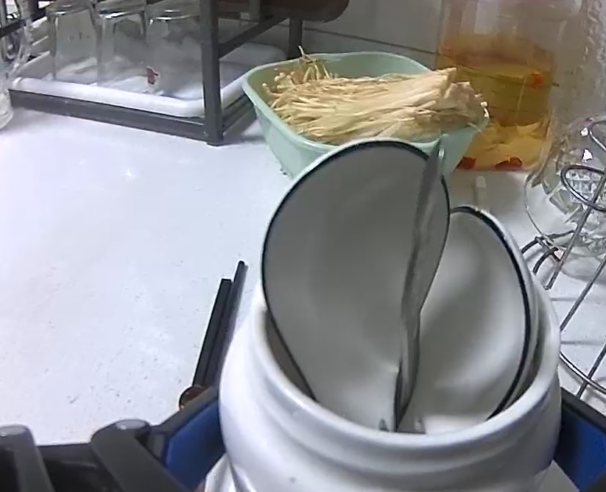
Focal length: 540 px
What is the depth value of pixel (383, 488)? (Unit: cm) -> 8.3 cm
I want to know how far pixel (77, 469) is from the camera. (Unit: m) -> 0.082 m
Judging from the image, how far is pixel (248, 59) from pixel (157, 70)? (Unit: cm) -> 10.0 cm
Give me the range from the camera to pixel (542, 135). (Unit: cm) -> 38.0 cm
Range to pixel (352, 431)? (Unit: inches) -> 3.1 in
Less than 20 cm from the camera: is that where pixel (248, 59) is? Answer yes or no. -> no
